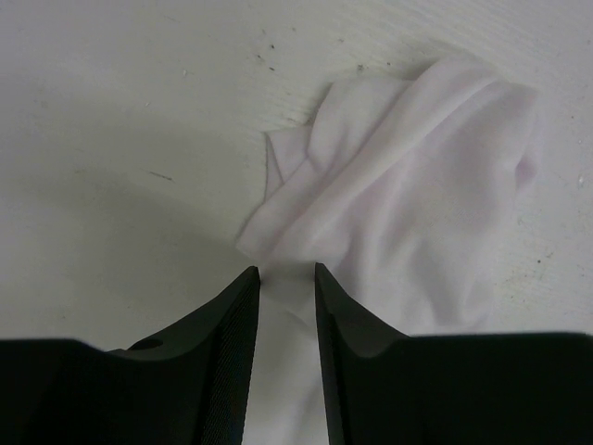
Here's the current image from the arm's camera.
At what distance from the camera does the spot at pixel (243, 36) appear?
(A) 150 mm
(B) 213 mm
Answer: (A) 150 mm
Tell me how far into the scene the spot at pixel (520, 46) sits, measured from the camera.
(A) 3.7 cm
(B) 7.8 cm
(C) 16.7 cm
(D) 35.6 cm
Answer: (C) 16.7 cm
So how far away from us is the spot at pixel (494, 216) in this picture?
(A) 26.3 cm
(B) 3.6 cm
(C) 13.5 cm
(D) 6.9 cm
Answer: (C) 13.5 cm
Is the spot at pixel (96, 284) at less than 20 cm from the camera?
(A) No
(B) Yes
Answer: (B) Yes
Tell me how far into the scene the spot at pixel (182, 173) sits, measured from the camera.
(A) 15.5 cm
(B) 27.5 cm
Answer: (A) 15.5 cm
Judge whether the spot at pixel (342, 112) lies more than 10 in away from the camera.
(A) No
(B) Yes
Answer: (A) No
